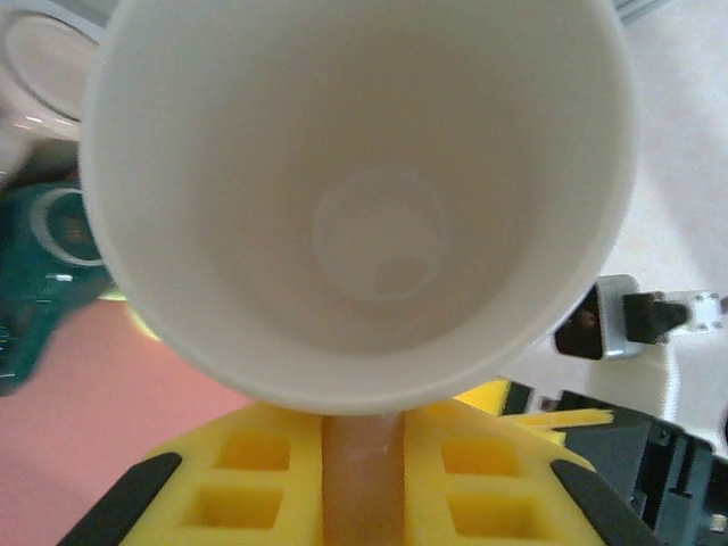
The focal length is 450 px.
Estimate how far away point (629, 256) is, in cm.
66.1
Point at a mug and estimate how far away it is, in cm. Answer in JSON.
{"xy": [353, 199], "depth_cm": 12.9}
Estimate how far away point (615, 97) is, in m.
0.060
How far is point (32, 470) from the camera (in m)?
0.284
